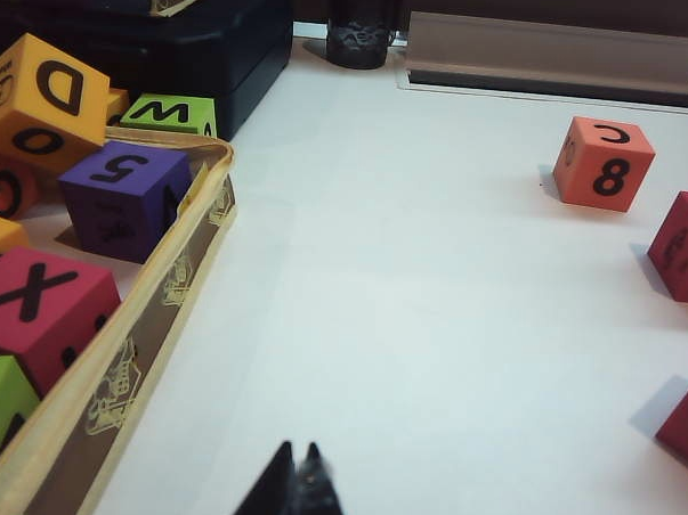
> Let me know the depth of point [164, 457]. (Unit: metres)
Close to 0.217m.
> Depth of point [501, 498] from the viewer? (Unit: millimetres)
214mm or so.
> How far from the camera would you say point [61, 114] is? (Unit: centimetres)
Maybe 29.0cm.
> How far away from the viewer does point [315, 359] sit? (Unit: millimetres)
264mm or so.
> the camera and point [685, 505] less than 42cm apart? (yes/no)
yes
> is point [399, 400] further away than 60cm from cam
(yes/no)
no
